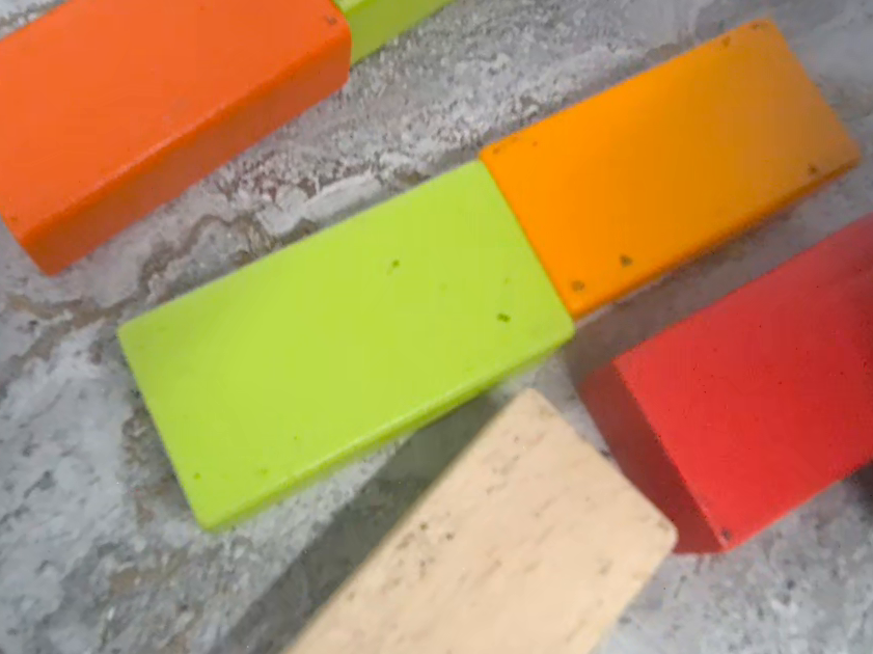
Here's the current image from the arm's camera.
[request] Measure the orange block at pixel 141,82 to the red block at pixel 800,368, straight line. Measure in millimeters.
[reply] 95mm
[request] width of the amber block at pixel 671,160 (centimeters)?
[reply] 2.6cm
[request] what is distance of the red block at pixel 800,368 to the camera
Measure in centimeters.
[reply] 9.1cm
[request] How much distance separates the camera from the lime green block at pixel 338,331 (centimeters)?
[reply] 9.1cm
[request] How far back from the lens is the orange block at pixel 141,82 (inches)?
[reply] 3.8in
